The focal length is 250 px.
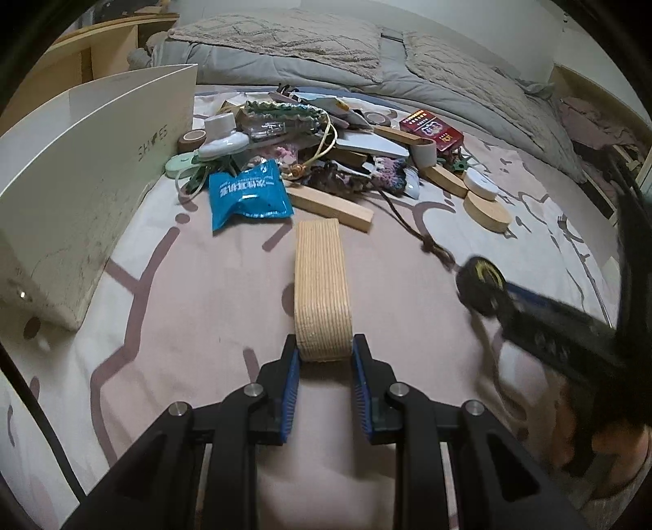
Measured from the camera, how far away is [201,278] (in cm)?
14.8

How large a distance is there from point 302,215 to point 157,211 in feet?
0.43

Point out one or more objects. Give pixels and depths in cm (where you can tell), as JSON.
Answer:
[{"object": "wooden stick", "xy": [329, 206], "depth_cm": 19.6}, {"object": "rounded wooden block", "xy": [322, 285], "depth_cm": 11.2}, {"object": "tin", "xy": [481, 285], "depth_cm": 14.8}, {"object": "blue packet", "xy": [248, 191], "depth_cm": 18.3}, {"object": "white open box", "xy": [89, 171]}]

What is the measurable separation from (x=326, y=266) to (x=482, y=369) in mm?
128

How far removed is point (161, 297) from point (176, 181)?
14.1 centimetres

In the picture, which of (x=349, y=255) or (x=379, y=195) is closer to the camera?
(x=349, y=255)

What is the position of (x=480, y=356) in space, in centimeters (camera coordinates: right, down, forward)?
(10.9, 5.4, 14.4)

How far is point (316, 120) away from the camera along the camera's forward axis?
194 mm

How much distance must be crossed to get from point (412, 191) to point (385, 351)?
0.595ft

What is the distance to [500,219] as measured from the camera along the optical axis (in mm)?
237

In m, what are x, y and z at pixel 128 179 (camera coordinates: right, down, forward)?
(-0.168, -0.086, 0.154)

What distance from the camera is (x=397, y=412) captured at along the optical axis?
2.71 inches

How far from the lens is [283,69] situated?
1.692 ft

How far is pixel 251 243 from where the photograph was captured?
17.3cm

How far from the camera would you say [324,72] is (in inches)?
21.15

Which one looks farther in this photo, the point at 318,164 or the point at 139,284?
the point at 318,164

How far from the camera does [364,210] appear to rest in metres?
0.20

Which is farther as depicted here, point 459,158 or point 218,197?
point 459,158
